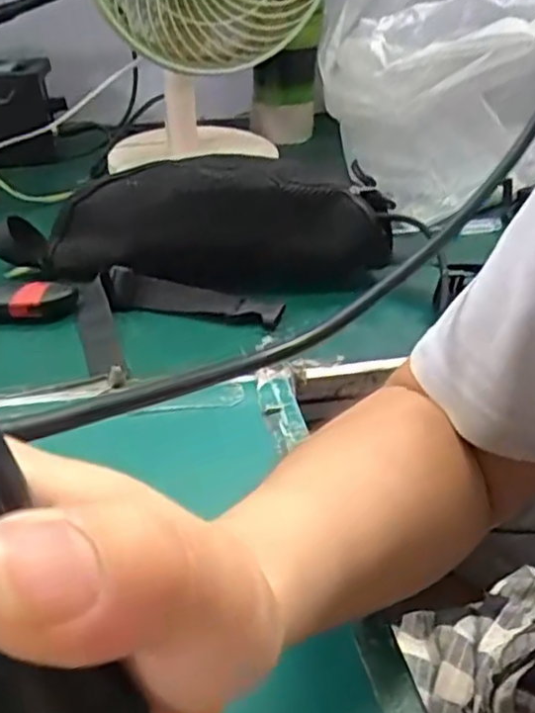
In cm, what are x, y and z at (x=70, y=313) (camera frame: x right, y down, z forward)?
(-15.3, -3.1, 52.2)

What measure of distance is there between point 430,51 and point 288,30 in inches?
5.20

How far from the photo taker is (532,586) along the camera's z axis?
18.53 inches

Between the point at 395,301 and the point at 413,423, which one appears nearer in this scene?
the point at 413,423

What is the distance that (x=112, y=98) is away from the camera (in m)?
0.832

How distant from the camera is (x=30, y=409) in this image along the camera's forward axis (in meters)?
0.422

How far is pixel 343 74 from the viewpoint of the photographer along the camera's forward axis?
730 millimetres

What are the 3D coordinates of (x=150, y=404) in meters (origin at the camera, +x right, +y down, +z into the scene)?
(-0.076, 0.032, 0.434)

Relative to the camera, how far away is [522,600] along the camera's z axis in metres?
0.466

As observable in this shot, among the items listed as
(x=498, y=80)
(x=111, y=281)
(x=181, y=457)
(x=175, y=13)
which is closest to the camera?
(x=181, y=457)

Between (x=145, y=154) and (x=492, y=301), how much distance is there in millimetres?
587

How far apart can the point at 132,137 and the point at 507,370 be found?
0.622 meters

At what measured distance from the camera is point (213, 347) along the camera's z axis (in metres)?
0.499

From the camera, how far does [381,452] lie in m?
0.275

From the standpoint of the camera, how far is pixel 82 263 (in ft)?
1.855

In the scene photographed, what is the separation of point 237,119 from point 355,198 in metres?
0.487

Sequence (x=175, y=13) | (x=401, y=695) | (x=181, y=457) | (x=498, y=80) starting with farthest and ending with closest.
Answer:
(x=498, y=80) > (x=175, y=13) > (x=181, y=457) > (x=401, y=695)

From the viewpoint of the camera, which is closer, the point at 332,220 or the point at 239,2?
the point at 332,220

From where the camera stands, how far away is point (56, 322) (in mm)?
519

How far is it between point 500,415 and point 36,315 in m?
0.357

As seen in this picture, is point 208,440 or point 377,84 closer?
point 208,440

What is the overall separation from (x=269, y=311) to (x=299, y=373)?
0.261 ft

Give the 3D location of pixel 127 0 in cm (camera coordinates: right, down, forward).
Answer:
(-13.4, -32.9, 66.0)
